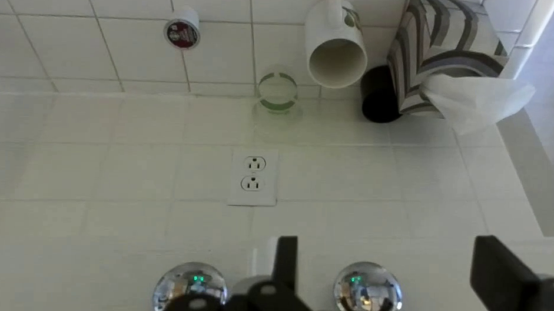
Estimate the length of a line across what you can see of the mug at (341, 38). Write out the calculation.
Real size ≈ 7.7 cm
Edge pixels: (304, 44), (362, 35)
Size in pixels = √((362 - 304)² + (44 - 35)²) = 59 px
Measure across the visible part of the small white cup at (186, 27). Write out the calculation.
Real size ≈ 4.7 cm
Edge pixels: (164, 27), (199, 27)
Size in pixels = 199 - 164 = 35 px
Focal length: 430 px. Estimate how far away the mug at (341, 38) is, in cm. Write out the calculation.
Depth = focal length × real size / size in pixels = 430 × 7.7 / 59 = 56.1 cm
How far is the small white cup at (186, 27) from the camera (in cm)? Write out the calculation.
Depth = focal length × real size / size in pixels = 430 × 4.7 / 35 = 57.7 cm
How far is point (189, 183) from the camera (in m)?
0.63
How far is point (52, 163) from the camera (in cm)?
64.2
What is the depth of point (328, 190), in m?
0.64
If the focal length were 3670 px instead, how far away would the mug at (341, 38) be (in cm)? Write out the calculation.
Depth = focal length × real size / size in pixels = 3670 × 7.7 / 59 = 479.0 cm
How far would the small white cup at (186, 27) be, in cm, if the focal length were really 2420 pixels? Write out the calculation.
Depth = focal length × real size / size in pixels = 2420 × 4.7 / 35 = 325.0 cm
